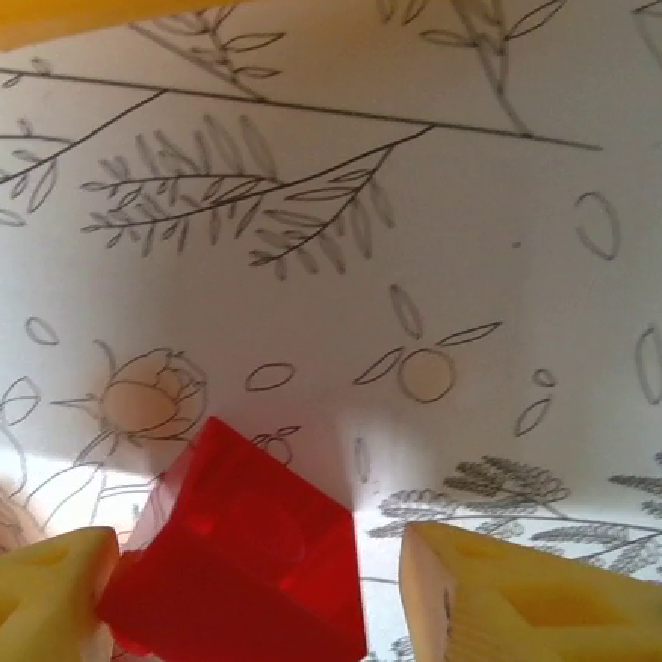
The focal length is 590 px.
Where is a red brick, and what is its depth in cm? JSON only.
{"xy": [219, 516], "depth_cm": 8.1}
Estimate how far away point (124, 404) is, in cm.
10.3
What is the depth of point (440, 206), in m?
0.089
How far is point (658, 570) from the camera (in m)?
0.102
